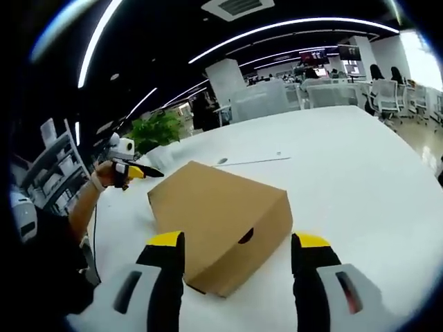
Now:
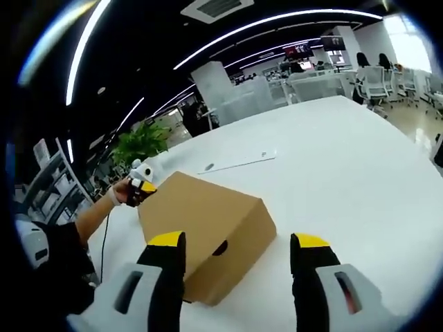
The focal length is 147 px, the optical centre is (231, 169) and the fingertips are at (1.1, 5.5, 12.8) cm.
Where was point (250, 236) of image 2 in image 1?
[272, 227]
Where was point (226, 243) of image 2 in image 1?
[252, 231]
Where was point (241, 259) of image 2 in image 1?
[262, 248]
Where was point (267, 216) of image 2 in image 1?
[288, 208]
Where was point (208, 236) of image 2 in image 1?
[233, 224]
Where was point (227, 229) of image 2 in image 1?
[252, 218]
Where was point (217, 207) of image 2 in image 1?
[240, 196]
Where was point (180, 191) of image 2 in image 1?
[198, 180]
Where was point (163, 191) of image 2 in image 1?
[177, 179]
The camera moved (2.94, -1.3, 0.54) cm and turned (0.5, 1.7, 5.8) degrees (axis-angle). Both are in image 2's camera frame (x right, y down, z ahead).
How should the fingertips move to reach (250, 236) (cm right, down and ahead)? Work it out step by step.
In image 1: (272, 227)
Lens distortion: too large to triangulate
Estimated depth ≈ 16.0 cm
Right of the camera ≈ 2.3 cm
Down from the camera ≈ 8.0 cm
Offset = (right, down, depth) - fingertips = (2.3, 8.0, 16.0) - (1.1, 5.5, 12.8) = (1.2, 2.5, 3.2) cm
Between the fingers? no
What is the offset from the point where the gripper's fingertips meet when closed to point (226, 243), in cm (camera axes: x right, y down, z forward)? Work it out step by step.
In image 1: (252, 231)
Lens distortion: too large to triangulate
Estimated depth ≈ 13.9 cm
Right of the camera ≈ -0.6 cm
Down from the camera ≈ 7.7 cm
Offset = (right, down, depth) - fingertips = (-0.6, 7.7, 13.9) - (1.1, 5.5, 12.8) = (-1.7, 2.2, 1.1) cm
Between the fingers? no
